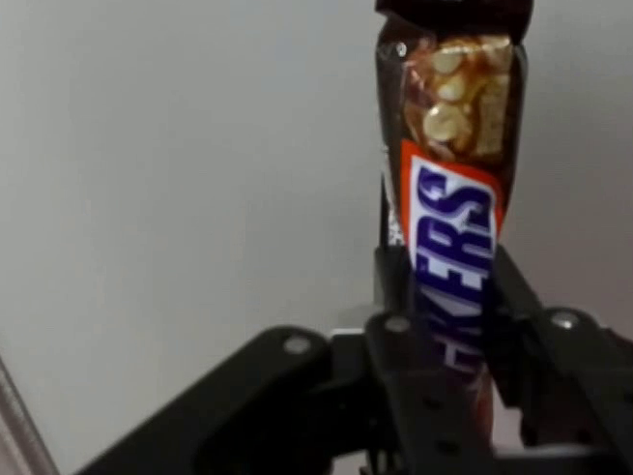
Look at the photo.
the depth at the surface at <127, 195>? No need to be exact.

0.23 m

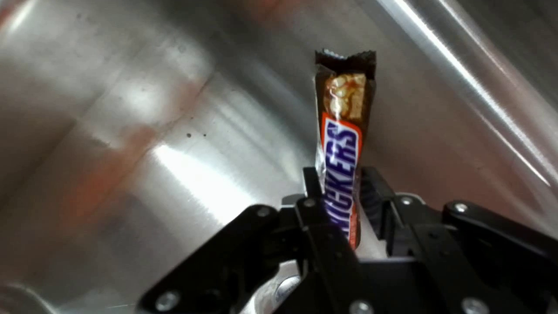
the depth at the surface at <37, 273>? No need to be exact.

0.23 m

